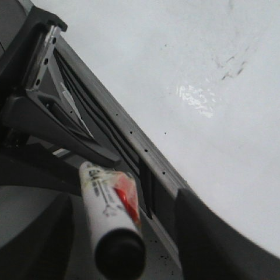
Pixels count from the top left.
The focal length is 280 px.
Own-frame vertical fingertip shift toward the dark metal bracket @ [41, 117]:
Up
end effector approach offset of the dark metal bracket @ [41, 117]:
6.1 cm
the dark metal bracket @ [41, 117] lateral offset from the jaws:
4.8 cm left
